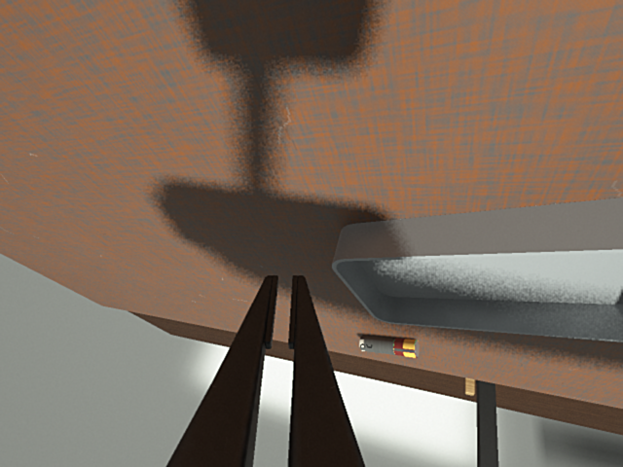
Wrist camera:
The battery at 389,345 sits 0.274 m from the camera.
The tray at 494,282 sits 0.162 m from the camera.
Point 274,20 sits 0.088 m from the camera.
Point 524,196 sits 0.116 m from the camera.
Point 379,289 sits 0.203 m from the camera.
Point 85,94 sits 0.132 m from the camera.
